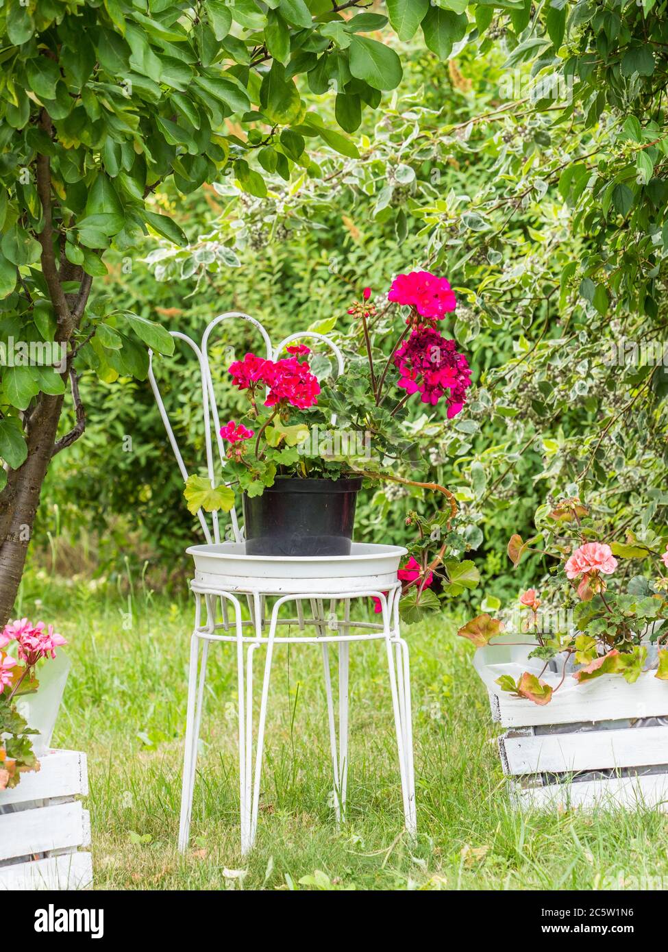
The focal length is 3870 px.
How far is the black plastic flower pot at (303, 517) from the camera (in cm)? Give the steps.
Edges: (244, 517), (354, 517)
True size: about 18.5 cm
Size in pixels = 354 - 244 = 110 px
Depth = focal length * true size / size in pixels = 3870 * 18.5 / 110 = 650.9 cm
